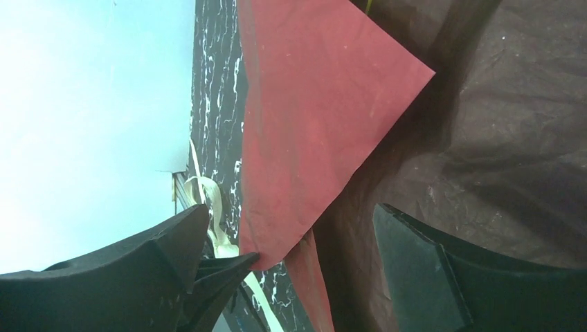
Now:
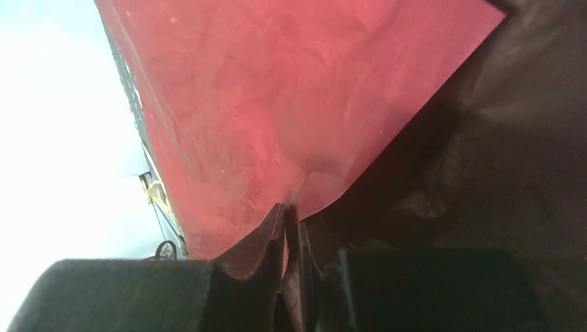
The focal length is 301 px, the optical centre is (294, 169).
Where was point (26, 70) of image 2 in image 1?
[120, 67]
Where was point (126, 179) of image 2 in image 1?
[160, 175]
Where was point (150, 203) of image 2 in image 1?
[173, 200]
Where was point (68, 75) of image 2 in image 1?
[148, 77]
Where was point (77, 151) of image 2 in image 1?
[132, 139]
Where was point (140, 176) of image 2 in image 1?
[173, 174]
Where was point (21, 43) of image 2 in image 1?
[125, 46]
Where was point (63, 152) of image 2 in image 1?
[121, 137]
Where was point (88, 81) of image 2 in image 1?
[161, 85]
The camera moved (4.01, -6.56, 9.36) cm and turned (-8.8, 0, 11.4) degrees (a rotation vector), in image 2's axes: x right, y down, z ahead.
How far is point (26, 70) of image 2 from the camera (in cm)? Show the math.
Same point in image 1: (120, 67)
Lens distortion: small
Corrected for the turn = (120, 67) rotated by (8.8, 0, -11.4) degrees = (88, 52)
Shift in x = 88 − 26 = 62 px
Pixels from centre = 88 − 294 = -206 px
Depth = (focal length × move right − pixels from centre × move ahead) ÷ shift = (301 × 4.01 − (-206) × 9.36) ÷ 62 = (1207.01 − (-1928.16)) ÷ 62 = 3135.17 ÷ 62 = 50.6 cm
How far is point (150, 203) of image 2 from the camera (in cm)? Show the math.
Same point in image 1: (173, 200)
Lens distortion: small
Corrected for the turn = (173, 200) rotated by (8.8, 0, -11.4) degrees = (178, 177)
Shift in x = 178 − 150 = 28 px
Pixels from centre = 178 − 294 = -116 px
Depth = (focal length × move right − pixels from centre × move ahead) ÷ shift = (301 × 4.01 − (-116) × 9.36) ÷ 28 = (1207.01 − (-1085.76)) ÷ 28 = 2292.77 ÷ 28 = 81.9 cm
